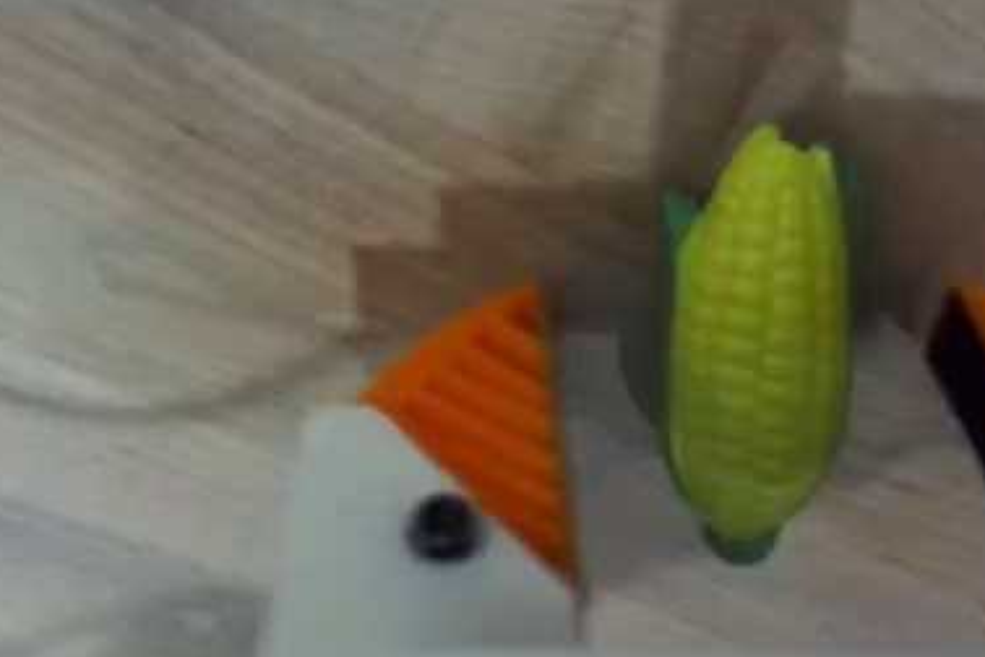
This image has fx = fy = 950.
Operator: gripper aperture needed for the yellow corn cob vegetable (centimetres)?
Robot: around 3.2 centimetres
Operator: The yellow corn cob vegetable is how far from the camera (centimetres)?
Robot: around 17.2 centimetres
